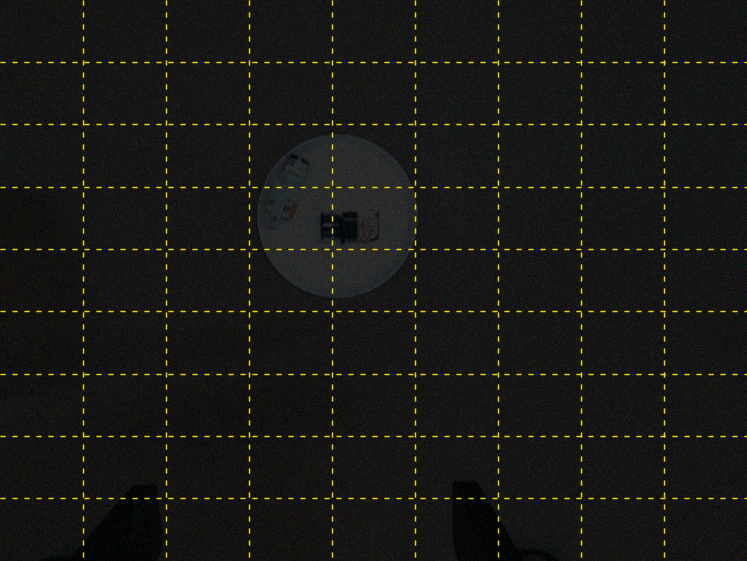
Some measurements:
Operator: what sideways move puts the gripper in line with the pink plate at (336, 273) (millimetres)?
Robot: 12 right
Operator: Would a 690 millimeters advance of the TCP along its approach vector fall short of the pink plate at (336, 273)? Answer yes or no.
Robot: no
